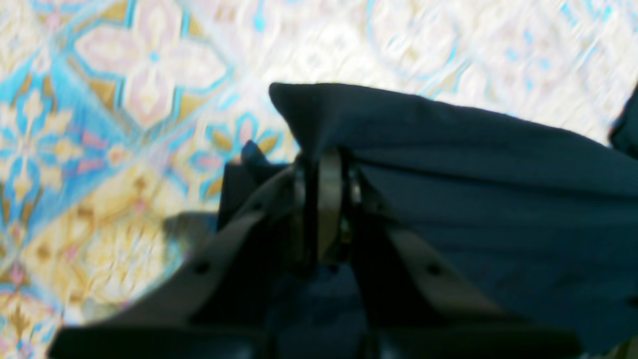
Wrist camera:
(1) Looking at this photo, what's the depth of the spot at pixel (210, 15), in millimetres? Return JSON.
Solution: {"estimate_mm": 181}
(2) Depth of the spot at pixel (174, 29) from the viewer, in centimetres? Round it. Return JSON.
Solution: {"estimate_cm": 18}
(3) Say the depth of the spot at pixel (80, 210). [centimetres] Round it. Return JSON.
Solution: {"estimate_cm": 16}
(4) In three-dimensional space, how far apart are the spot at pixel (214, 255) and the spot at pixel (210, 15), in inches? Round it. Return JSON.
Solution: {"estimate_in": 7}
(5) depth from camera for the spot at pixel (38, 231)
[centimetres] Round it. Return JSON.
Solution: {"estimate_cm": 16}
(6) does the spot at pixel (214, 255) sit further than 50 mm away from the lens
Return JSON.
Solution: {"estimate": true}
